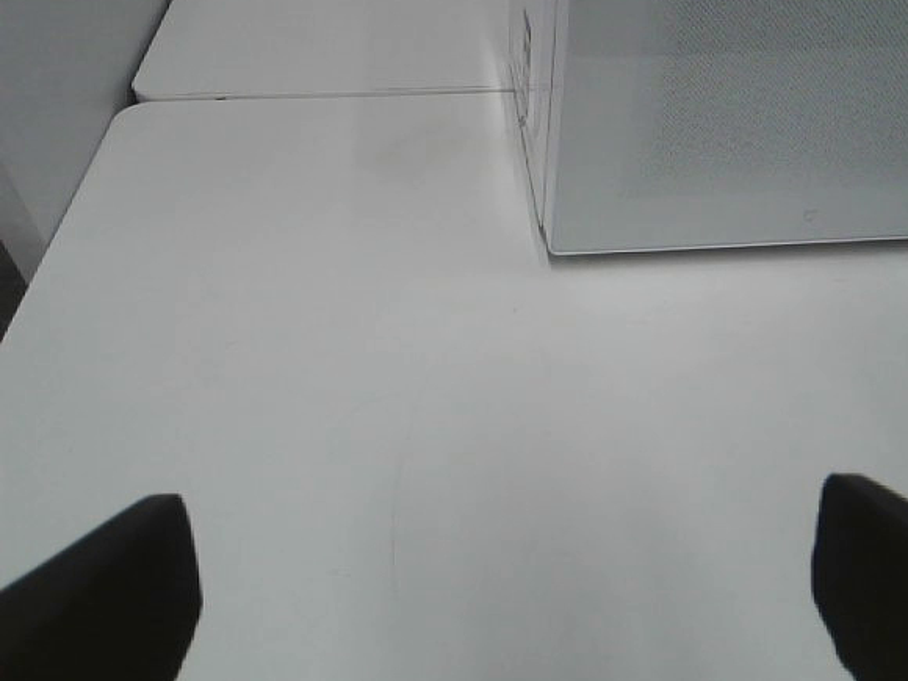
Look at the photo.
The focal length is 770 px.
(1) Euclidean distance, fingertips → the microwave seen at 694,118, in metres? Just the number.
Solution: 0.399
